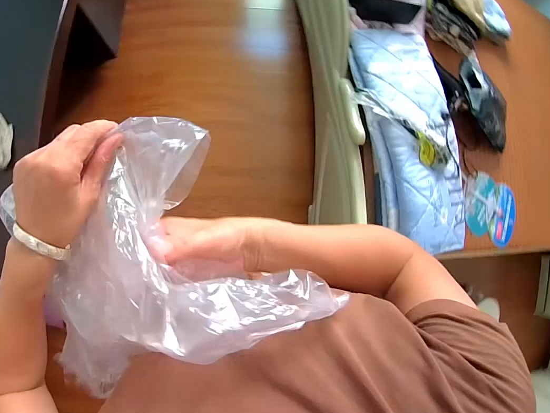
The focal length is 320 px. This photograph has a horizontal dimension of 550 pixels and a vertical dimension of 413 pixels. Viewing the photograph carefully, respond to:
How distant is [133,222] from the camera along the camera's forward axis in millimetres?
220

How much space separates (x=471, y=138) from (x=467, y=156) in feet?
0.25

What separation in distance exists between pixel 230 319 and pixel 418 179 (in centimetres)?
75.9

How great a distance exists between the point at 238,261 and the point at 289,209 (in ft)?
3.46

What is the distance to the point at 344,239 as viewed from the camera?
338 mm

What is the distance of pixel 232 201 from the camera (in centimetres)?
130.9

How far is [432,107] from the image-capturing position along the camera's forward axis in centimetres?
85.7

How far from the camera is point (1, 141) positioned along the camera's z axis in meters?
0.52

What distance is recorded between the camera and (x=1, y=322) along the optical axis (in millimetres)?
209

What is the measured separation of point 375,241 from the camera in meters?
0.34

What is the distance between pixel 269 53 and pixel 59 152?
1835 mm

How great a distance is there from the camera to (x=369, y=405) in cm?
17.9

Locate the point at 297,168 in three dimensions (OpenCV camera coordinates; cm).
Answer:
(9.9, -16.3, 141.0)

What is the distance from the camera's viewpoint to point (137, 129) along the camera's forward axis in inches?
9.98

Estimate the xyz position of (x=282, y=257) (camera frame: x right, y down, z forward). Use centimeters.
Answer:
(0.9, 5.1, 32.5)

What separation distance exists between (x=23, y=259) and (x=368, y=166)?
35.31 inches

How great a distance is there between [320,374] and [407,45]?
103.2cm

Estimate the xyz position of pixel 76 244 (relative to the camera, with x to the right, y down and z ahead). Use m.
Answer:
(-0.181, 0.035, 0.254)
